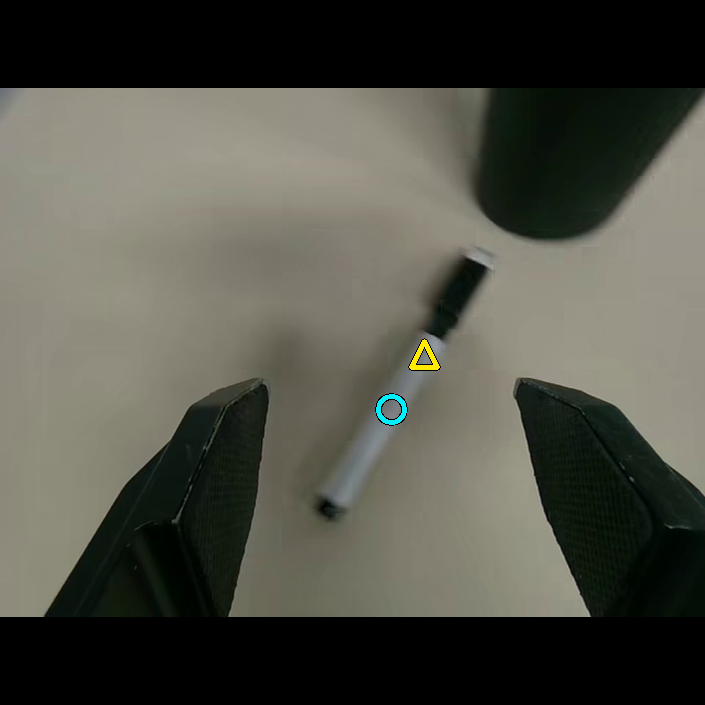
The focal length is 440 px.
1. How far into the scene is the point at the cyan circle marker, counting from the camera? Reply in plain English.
The z-distance from the camera to the point at the cyan circle marker is 14.4 cm.
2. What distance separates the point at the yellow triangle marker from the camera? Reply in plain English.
The depth at the point at the yellow triangle marker is 15.0 cm.
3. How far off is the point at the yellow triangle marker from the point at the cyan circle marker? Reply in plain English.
As the crow flies, the point at the cyan circle marker to the point at the yellow triangle marker is 2.3 cm.
